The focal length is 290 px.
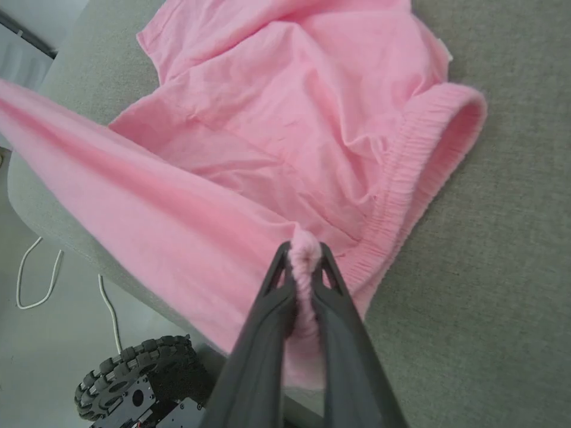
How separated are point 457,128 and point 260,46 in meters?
0.137

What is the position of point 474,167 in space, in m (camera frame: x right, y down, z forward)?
(0.099, -0.025, 0.147)

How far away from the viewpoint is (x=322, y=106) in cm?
17.8

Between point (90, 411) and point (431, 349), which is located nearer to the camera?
point (431, 349)

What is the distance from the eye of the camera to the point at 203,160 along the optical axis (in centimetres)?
21.0

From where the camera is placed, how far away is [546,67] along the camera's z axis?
14.0 cm

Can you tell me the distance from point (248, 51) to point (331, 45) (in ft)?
0.188

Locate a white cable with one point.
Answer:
[19, 280]

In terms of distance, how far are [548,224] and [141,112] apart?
0.883ft

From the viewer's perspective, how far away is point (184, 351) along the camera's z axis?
0.537 m

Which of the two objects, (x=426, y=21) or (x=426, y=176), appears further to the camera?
(x=426, y=21)

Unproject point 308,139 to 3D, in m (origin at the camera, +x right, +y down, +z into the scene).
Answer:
(0.014, -0.044, 0.176)

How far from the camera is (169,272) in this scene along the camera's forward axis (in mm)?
142

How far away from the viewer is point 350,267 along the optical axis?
146 mm

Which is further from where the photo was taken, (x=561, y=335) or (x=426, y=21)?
(x=426, y=21)

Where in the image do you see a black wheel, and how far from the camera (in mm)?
(129, 378), 482 mm

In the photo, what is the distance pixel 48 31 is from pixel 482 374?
184.6 cm

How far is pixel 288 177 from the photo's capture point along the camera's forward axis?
7.09 inches

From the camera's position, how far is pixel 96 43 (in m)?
0.446
